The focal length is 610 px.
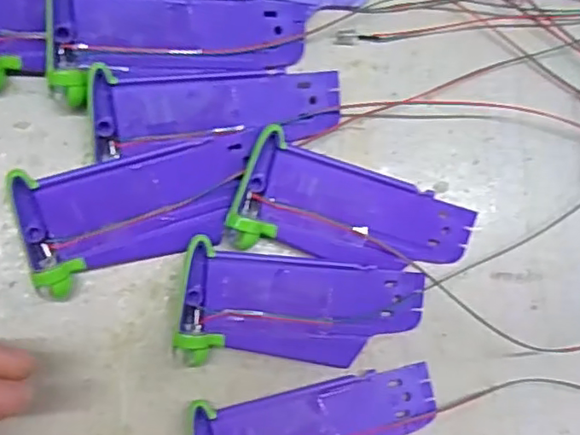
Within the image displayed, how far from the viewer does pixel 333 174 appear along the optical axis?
0.734 feet

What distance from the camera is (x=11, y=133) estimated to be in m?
0.218

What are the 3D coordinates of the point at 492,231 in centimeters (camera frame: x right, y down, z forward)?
(8.1, 0.6, 24.4)

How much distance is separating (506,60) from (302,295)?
0.128 meters

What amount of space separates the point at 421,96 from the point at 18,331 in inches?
6.85

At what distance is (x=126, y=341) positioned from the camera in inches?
8.57

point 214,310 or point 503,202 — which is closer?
point 214,310

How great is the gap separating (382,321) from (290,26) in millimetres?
117

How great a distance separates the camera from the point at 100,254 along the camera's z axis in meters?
0.213

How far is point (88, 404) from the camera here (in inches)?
8.40

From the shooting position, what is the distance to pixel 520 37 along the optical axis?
251 mm

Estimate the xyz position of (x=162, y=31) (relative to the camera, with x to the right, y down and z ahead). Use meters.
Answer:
(-0.045, -0.066, 0.217)

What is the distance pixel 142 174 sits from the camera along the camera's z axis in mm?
212

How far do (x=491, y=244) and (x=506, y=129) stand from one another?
0.048 metres

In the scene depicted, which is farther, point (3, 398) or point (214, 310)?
point (214, 310)

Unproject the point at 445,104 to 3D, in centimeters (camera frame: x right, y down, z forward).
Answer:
(6.3, -4.5, 24.7)

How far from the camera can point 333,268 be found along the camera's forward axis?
22.5cm

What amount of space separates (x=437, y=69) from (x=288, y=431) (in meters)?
0.152

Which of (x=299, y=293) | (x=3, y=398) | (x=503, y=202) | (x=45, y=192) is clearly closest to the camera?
(x=3, y=398)

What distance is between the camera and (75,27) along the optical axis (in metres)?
0.209

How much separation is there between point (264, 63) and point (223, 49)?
0.016 meters

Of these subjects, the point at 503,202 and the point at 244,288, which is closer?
the point at 244,288

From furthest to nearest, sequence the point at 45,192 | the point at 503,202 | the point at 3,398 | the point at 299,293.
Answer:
the point at 503,202
the point at 299,293
the point at 45,192
the point at 3,398
